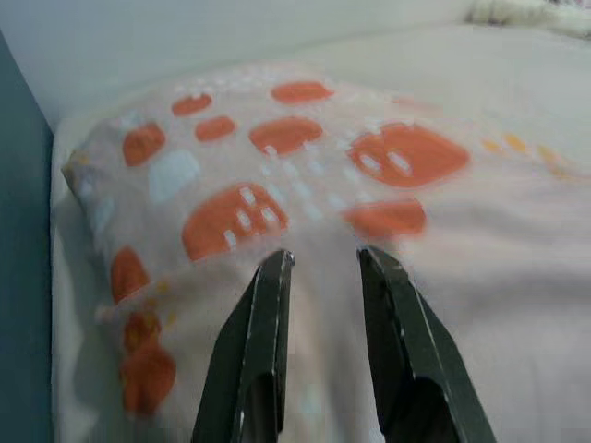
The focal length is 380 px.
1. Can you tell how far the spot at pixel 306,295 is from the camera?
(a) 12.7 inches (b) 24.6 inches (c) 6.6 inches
c
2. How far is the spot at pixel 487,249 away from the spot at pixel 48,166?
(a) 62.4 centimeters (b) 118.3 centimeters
a
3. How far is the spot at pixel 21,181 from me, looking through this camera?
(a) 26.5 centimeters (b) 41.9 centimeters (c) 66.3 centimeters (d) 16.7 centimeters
b
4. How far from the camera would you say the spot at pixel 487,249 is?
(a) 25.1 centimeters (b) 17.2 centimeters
b
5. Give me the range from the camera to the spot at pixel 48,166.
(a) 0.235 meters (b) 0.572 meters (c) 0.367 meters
b
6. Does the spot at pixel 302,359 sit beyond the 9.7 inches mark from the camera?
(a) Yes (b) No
b
